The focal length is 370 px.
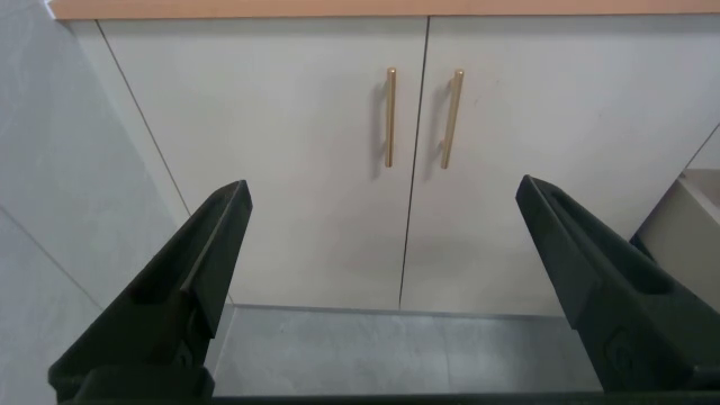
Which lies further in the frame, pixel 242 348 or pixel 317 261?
pixel 242 348

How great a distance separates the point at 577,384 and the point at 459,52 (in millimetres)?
794

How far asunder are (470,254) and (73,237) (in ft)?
1.986

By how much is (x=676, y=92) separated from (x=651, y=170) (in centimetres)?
12.3

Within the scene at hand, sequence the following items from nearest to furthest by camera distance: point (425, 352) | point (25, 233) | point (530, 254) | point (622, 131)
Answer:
point (25, 233) → point (622, 131) → point (530, 254) → point (425, 352)

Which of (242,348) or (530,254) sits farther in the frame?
(242,348)

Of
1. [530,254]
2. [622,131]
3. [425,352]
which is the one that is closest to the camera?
[622,131]

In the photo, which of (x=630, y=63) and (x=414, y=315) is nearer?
(x=630, y=63)

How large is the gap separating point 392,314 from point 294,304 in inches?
10.19

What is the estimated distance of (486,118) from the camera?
466 millimetres

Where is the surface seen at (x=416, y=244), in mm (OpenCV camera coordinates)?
(109, 65, 657)

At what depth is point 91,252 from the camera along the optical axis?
1.543ft

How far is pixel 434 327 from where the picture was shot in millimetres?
900

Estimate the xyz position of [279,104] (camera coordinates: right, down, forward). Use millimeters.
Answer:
(-100, -136, 470)

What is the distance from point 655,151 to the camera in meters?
0.483

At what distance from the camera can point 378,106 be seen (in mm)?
463

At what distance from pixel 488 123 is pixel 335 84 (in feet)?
0.668

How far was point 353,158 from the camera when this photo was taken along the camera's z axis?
525 mm

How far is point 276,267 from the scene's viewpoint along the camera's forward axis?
73.0 centimetres

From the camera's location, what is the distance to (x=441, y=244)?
65.3 centimetres

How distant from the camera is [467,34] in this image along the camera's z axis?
15.50 inches

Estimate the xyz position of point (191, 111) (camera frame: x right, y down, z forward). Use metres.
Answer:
(-0.222, -0.131, 0.486)

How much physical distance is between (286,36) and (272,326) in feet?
2.337
